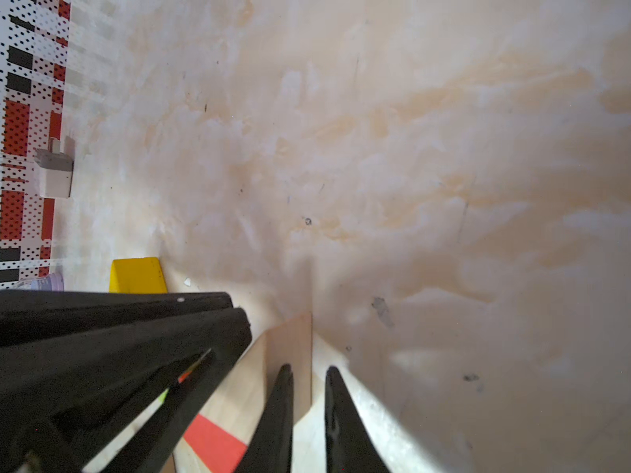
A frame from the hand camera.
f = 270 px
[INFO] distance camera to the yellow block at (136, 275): 16.9 centimetres
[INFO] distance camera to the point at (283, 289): 12.7 centimetres
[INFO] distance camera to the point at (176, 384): 9.6 centimetres
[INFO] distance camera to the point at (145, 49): 20.3 centimetres
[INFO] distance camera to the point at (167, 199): 18.4 centimetres
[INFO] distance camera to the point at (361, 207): 10.6 centimetres
